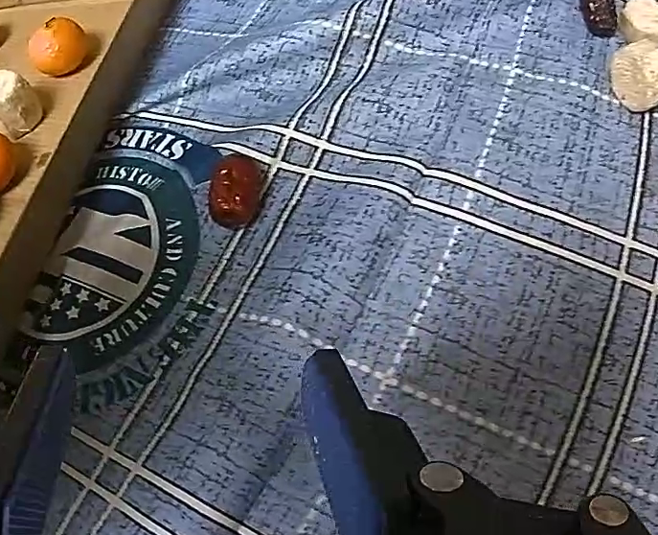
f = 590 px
Relative to the camera, the surface at (x=646, y=98) sits at a depth of 23 centimetres.
In this image, the depth of the surface at (x=239, y=182) is roughly 24 centimetres.
The Euclidean distance from the surface at (x=646, y=98) to the surface at (x=202, y=241) measures 21 centimetres.
The camera is separated from the surface at (x=202, y=241) by 25 centimetres.
In camera coordinates, the surface at (x=237, y=162) has a depth of 24 centimetres.
